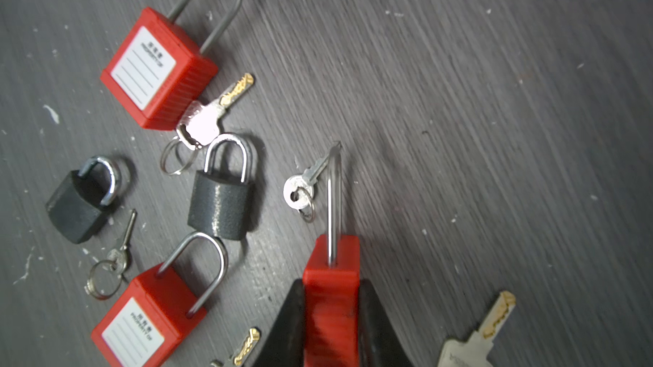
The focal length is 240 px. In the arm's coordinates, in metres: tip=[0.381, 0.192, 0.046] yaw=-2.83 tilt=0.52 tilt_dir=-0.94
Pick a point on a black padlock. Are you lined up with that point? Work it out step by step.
Black padlock: pixel (78, 206)
Where the gripper would land: (329, 290)
Gap right in the image ≈ -0.153 m
Gap up in the image ≈ 0.022 m
Image right, in the arm's axes = (cos(yaw), sin(yaw)) = (cos(-2.83), sin(-2.83)) = (-0.952, -0.307)
Image up, in the arm's axes = (-sin(yaw), cos(yaw)) = (0.307, -0.952)
Move = gap right × image right + gap up × image up = -0.153 × (-0.952, -0.307) + 0.022 × (0.307, -0.952) = (0.152, 0.026) m
Goal = tip + move = (0.381, 0.192) + (0.152, 0.026) = (0.533, 0.218) m
Length of the move = √(0.152² + 0.026²) = 0.154 m
Lined up (within 0.02 m)? 0.154 ≥ 0.02, so no
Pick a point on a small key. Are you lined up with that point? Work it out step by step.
Small key: pixel (476, 346)
Where the gripper would land: (329, 290)
Gap right in the image ≈ 0.065 m
Gap up in the image ≈ -0.036 m
Image right, in the arm's axes = (cos(yaw), sin(yaw)) = (cos(-2.83), sin(-2.83)) = (-0.952, -0.307)
Image up, in the arm's axes = (-sin(yaw), cos(yaw)) = (0.307, -0.952)
Move = gap right × image right + gap up × image up = 0.065 × (-0.952, -0.307) + (-0.036) × (0.307, -0.952) = (-0.073, 0.014) m
Goal = tip + move = (0.381, 0.192) + (-0.073, 0.014) = (0.308, 0.206) m
Length of the move = √((-0.073)² + 0.014²) = 0.074 m
Lined up (within 0.02 m)? 0.074 ≥ 0.02, so no
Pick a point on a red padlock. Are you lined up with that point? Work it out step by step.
Red padlock: pixel (158, 73)
Where the gripper would land: (329, 290)
Gap right in the image ≈ -0.088 m
Gap up in the image ≈ 0.087 m
Image right, in the arm's axes = (cos(yaw), sin(yaw)) = (cos(-2.83), sin(-2.83)) = (-0.952, -0.307)
Image up, in the arm's axes = (-sin(yaw), cos(yaw)) = (0.307, -0.952)
Move = gap right × image right + gap up × image up = -0.088 × (-0.952, -0.307) + 0.087 × (0.307, -0.952) = (0.110, -0.056) m
Goal = tip + move = (0.381, 0.192) + (0.110, -0.056) = (0.491, 0.136) m
Length of the move = √(0.110² + (-0.056)²) = 0.123 m
Lined up (within 0.02 m)? 0.123 ≥ 0.02, so no
